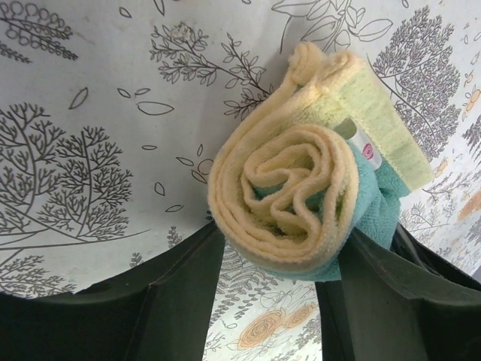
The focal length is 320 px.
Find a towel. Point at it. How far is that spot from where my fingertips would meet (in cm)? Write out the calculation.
Where the fingertips would meet: at (279, 226), depth: about 14.9 cm
Towel: at (304, 184), depth: about 11.4 cm
Forward = object depth - fingertip depth = 11.4 - 14.9 = -3.5 cm
Right of the fingertips: about 0.9 cm
Down from the fingertips: about -1.9 cm
Straight-line distance = sqrt(forward^2 + right^2 + down^2) = sqrt((-3.5)^2 + 0.9^2 + (-1.9)^2) = 4.1 cm
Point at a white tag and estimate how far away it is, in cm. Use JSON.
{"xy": [359, 141], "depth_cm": 13.7}
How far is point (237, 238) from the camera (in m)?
0.116
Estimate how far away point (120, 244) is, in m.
0.124
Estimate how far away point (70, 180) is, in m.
0.100
